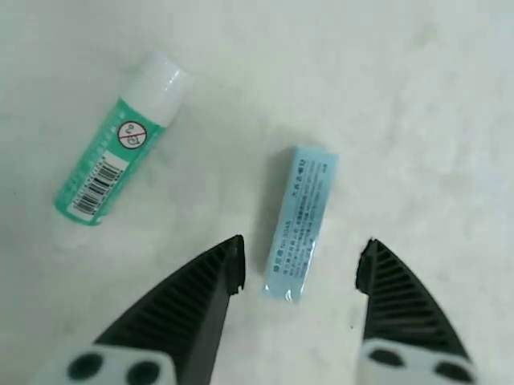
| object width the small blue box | 1.6 centimeters |
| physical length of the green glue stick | 6.8 centimeters |
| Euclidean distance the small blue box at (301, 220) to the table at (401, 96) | 6.1 centimeters |
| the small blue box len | 6.0 centimeters |
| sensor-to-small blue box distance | 13.5 centimeters |
